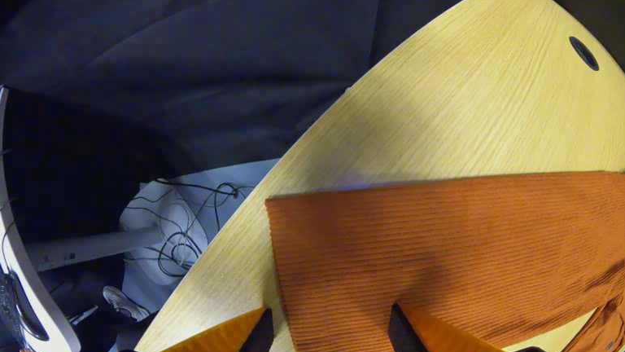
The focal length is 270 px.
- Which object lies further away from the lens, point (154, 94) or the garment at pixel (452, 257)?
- Point (154, 94)
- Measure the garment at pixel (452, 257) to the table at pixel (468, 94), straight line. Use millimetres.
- 114 millimetres
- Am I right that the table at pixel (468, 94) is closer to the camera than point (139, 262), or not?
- Yep
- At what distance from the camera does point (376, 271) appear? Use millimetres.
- 124 millimetres
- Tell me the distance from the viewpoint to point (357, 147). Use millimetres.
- 133 millimetres
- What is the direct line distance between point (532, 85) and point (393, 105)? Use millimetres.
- 126 millimetres
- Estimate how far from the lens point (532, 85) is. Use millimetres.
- 134 millimetres
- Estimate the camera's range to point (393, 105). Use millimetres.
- 136 millimetres
